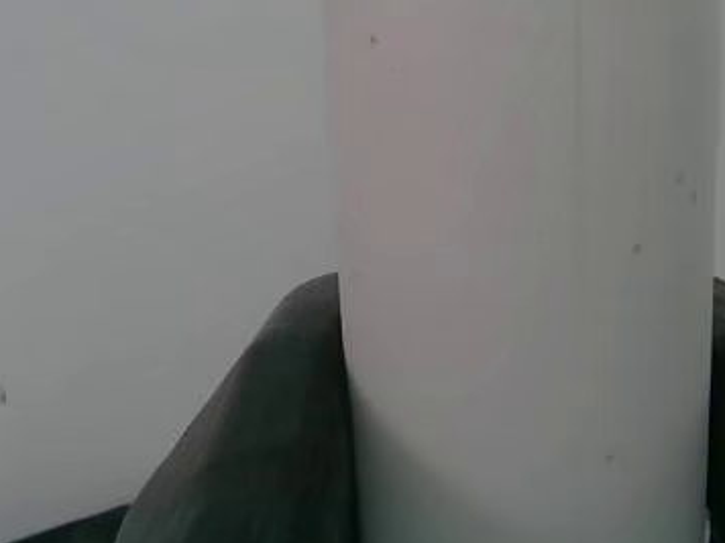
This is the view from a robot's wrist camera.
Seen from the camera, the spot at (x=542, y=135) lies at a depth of 61 mm.
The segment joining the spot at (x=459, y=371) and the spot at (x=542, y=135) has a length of 20 mm.
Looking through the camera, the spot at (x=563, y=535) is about 67 mm away.
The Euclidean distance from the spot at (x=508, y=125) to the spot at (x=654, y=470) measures 31 mm.
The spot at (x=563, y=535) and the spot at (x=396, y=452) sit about 15 mm from each other.
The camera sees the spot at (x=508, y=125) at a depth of 61 mm.
